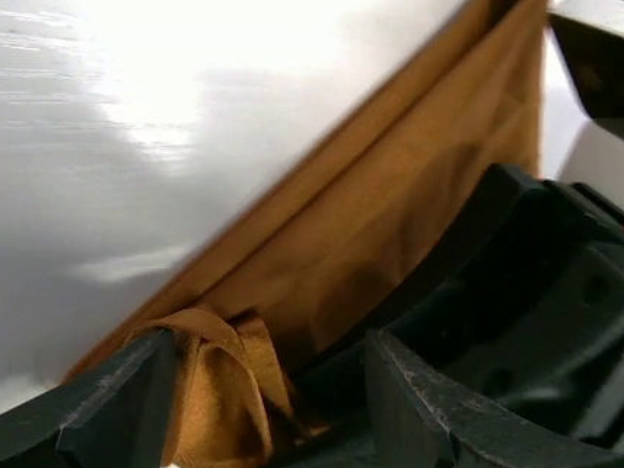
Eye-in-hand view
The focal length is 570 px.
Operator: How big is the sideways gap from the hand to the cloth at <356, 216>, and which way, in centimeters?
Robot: 2.6cm to the right
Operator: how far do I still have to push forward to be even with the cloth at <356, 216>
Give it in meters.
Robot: 0.045m
